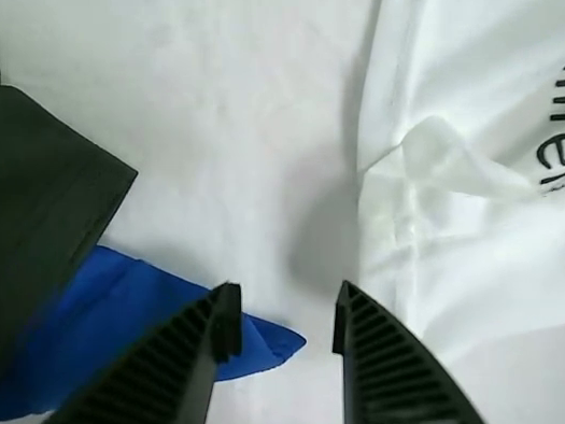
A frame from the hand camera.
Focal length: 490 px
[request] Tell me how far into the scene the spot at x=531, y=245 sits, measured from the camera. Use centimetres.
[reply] 19 centimetres
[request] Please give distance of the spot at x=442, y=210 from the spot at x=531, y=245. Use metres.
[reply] 0.04 metres
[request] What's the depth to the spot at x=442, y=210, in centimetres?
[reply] 18 centimetres
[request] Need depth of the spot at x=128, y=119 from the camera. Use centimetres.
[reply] 17 centimetres
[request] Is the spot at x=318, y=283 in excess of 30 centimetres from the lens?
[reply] No
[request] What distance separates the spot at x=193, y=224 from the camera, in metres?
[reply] 0.18 metres
